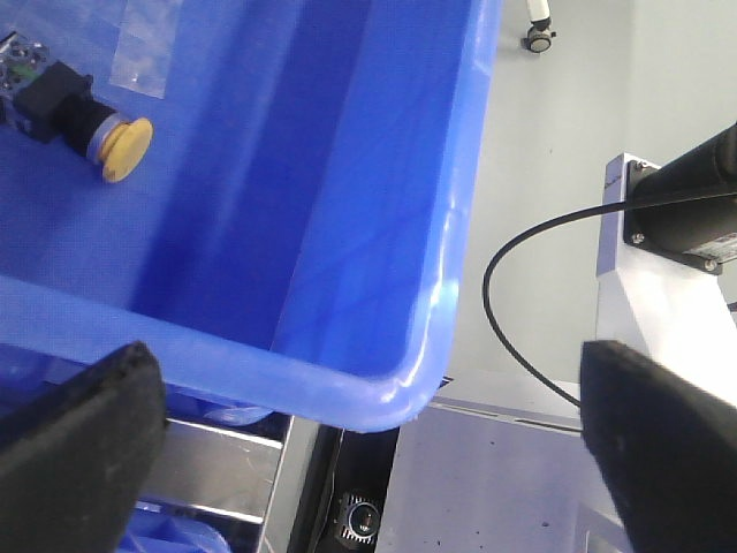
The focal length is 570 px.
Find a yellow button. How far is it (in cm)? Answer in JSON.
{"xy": [123, 149], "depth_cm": 28.8}
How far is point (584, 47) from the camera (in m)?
1.598
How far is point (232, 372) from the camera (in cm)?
14.9
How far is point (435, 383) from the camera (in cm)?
17.8
